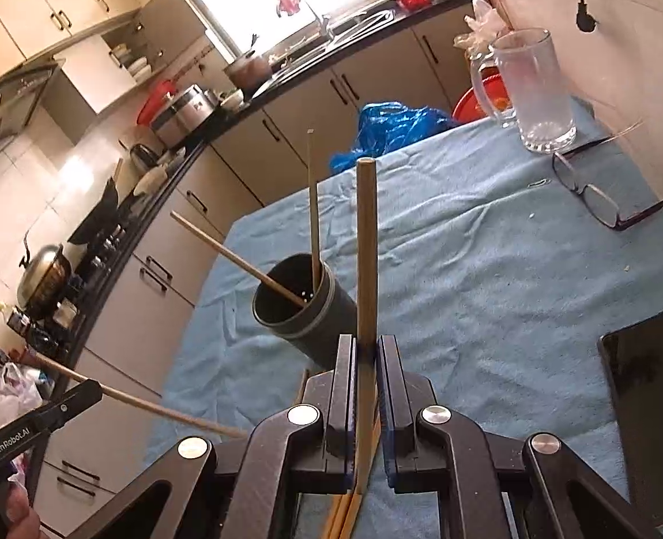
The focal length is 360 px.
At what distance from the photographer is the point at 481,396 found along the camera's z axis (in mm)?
258

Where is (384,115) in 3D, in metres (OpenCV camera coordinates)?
(0.139, -0.417, 0.893)

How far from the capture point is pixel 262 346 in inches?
17.64

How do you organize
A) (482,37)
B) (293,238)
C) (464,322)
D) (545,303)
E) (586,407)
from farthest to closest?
(482,37) > (293,238) > (464,322) > (545,303) > (586,407)

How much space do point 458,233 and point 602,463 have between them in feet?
0.937

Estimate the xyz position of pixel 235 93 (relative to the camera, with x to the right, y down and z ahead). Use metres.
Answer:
(-0.507, -0.889, 1.609)

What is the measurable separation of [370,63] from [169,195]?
971mm

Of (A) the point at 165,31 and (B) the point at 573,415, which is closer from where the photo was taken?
(B) the point at 573,415

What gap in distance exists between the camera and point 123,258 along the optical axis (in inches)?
42.72

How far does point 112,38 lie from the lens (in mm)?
1476

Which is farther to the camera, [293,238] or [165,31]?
[165,31]

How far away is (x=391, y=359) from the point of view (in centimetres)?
10.8

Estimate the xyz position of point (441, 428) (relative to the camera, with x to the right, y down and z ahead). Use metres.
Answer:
(0.025, 0.037, 0.073)

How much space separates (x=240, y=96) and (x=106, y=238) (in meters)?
0.945

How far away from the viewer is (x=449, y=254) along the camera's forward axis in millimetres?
373

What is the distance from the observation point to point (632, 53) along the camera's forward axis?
0.303 meters

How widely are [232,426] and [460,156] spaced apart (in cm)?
47.6

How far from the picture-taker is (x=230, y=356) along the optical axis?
471 mm

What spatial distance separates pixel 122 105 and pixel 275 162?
43.45 inches

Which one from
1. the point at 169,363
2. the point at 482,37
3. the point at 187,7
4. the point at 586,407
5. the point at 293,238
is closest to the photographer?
the point at 586,407

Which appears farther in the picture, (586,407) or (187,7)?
(187,7)

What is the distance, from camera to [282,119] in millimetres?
1476

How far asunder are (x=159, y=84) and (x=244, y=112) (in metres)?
0.931
